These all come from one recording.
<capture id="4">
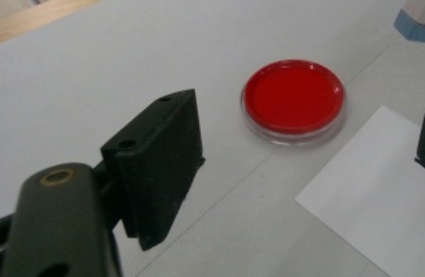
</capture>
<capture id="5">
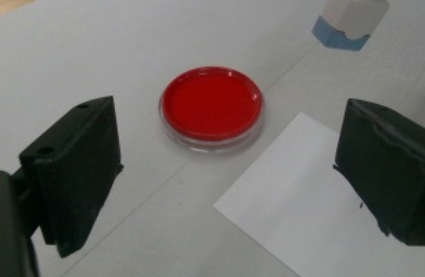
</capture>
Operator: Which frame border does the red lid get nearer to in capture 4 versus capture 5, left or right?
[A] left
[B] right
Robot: [B]
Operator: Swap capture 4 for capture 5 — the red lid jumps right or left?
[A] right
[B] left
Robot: [B]
